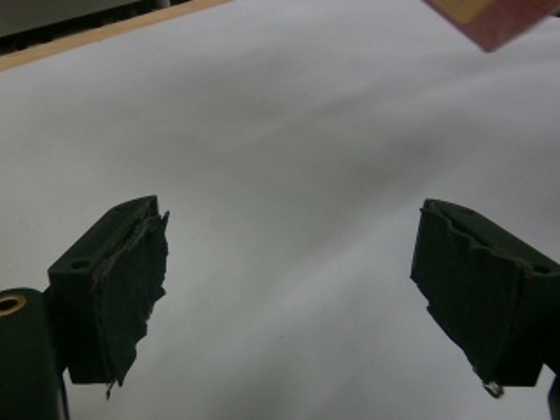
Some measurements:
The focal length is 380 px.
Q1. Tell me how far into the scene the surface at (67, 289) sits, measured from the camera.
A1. It's 6.4 cm away.

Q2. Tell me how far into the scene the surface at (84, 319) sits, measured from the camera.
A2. It's 6.5 cm away.

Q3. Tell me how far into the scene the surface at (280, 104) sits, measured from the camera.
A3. It's 31.6 cm away.

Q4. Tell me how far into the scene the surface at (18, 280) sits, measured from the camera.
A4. It's 19.1 cm away.

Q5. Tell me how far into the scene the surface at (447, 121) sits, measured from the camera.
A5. It's 30.1 cm away.

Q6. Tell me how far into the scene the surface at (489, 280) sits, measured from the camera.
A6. It's 7.6 cm away.

